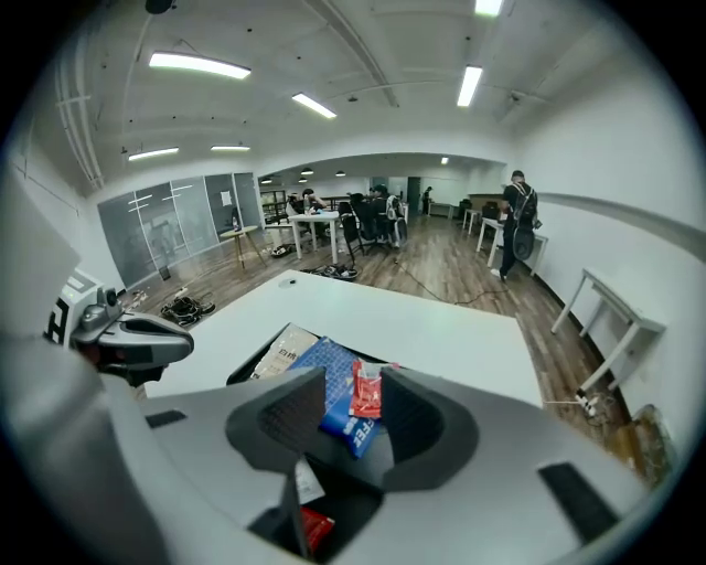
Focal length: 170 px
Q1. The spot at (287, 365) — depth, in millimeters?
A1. About 184mm from the camera.

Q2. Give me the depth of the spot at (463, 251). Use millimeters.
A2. Roughly 3045mm from the viewpoint.

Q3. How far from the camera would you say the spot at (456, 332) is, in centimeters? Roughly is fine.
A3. The spot at (456, 332) sits about 33cm away.

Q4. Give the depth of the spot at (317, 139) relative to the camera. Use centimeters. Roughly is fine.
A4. It's about 352cm away.

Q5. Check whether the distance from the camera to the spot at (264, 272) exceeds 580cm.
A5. Nope

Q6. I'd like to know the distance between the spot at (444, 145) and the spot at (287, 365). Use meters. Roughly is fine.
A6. It's about 4.70m.

